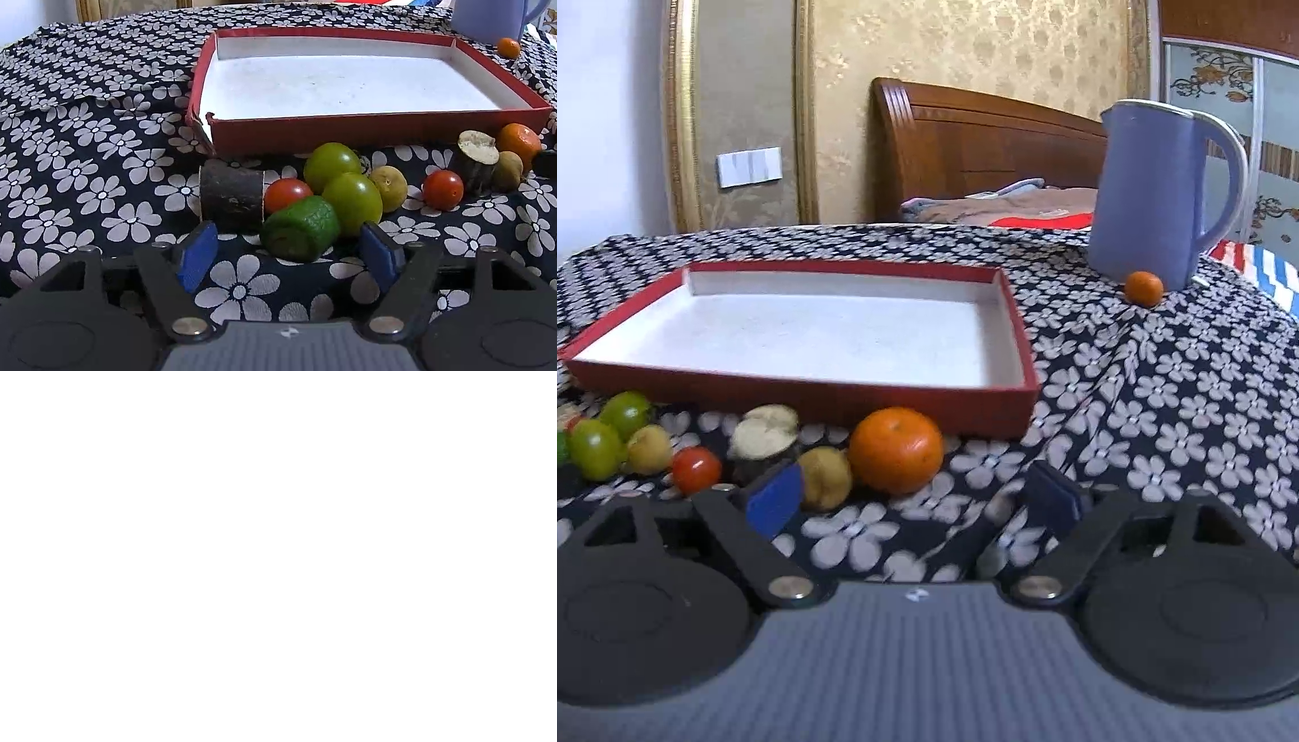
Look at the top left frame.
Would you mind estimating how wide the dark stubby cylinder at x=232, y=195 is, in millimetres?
It measures about 32 millimetres.

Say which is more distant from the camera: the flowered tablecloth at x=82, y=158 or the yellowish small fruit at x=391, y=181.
That would be the flowered tablecloth.

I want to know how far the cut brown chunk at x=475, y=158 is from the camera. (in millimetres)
Estimated at 199 millimetres.

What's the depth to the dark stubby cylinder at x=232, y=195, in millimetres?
That's 168 millimetres.

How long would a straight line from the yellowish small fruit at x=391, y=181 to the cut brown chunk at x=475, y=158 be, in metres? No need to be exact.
About 0.07 metres.

